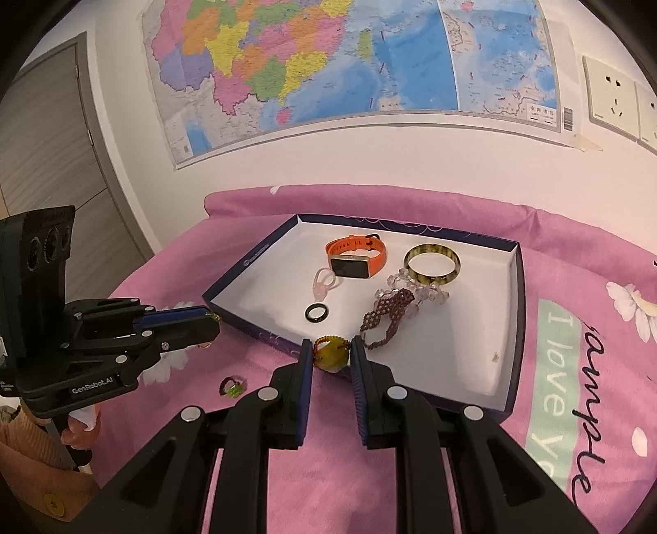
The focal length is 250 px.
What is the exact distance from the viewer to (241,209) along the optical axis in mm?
521

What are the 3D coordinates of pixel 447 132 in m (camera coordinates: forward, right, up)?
(0.249, 0.148, 0.189)

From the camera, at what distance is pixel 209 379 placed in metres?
0.204

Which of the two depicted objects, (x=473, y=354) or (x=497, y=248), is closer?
(x=473, y=354)

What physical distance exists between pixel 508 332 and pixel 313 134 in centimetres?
37.7

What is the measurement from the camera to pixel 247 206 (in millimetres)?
506

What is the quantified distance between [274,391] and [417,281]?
0.192 metres

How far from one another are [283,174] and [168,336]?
39.1 centimetres

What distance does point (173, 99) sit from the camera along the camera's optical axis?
43.6cm

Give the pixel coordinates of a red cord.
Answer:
(331, 358)

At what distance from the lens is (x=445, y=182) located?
295 millimetres

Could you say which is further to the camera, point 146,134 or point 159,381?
point 146,134

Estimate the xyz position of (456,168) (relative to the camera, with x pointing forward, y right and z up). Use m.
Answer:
(0.273, 0.165, 0.151)

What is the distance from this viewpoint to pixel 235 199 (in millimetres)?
521

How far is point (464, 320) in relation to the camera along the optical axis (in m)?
0.195

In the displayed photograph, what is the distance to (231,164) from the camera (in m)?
0.494

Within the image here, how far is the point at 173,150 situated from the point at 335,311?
729mm

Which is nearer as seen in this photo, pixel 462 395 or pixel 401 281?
pixel 462 395
